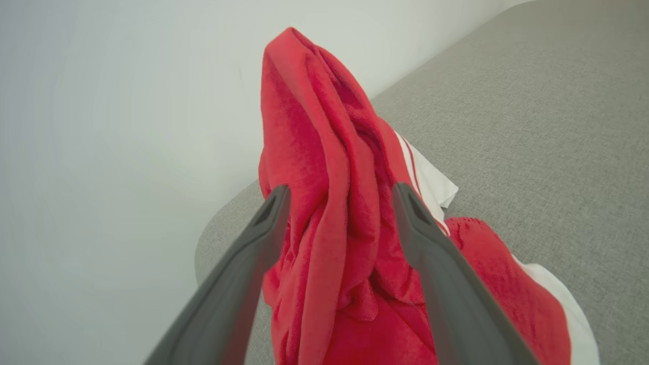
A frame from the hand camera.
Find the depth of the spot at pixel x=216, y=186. 0.450 m
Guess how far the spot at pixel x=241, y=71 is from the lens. 0.384 m
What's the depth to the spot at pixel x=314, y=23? 0.410 m
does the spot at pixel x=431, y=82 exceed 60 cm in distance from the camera no
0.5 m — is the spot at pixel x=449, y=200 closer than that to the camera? yes
